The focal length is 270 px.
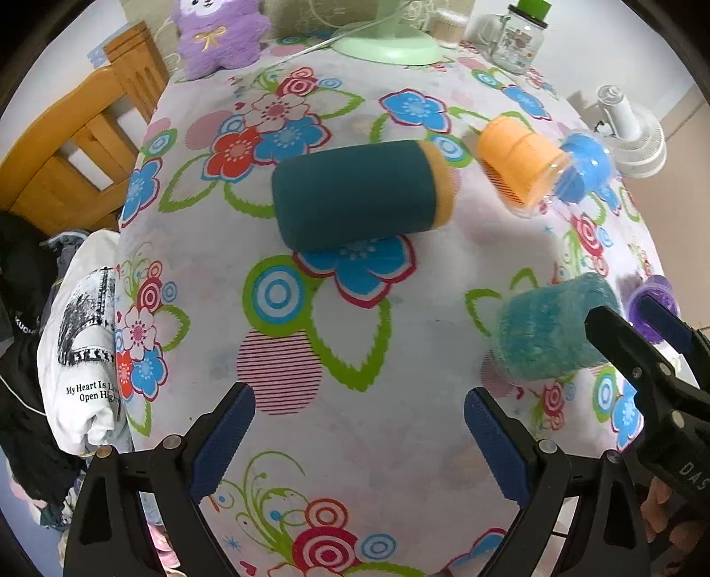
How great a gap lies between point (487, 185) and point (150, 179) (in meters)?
0.336

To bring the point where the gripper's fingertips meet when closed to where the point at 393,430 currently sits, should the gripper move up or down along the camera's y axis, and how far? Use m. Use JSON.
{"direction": "down", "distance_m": 0.045}

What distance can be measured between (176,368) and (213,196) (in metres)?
0.143

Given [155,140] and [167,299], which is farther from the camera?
[155,140]

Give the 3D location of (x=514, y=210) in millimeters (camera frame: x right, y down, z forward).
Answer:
(144, -91, 209)

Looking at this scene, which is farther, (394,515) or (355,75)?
(355,75)

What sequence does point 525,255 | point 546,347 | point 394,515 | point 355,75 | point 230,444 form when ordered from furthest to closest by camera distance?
point 355,75 > point 525,255 > point 394,515 > point 546,347 > point 230,444

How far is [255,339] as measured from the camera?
0.175 m

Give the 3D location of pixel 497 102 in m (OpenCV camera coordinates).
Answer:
(0.188, -0.278, 0.251)

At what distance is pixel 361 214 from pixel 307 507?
0.197 m

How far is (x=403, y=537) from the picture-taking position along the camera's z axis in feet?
0.486

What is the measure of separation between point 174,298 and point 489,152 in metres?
0.292

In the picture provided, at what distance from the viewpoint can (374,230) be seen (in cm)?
16.1

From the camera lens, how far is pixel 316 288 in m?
0.184

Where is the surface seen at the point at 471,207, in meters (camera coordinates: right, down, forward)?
(0.097, -0.087, 0.206)

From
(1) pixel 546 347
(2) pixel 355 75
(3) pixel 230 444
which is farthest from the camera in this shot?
(2) pixel 355 75

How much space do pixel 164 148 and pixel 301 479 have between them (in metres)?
0.348

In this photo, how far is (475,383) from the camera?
0.176 meters

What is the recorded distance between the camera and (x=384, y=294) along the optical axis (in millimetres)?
186

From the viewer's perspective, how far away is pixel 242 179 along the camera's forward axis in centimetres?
20.1

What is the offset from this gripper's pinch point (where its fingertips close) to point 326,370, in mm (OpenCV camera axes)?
(-20, 5, 43)

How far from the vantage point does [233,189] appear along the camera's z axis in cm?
19.8

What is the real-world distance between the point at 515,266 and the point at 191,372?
0.265m

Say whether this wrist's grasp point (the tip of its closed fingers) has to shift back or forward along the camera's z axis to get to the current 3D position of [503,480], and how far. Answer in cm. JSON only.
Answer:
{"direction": "back", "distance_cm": 6.3}

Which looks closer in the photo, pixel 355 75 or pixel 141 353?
pixel 141 353

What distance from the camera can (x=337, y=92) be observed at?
23.2 centimetres

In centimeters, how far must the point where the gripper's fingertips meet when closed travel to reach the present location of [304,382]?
5.5
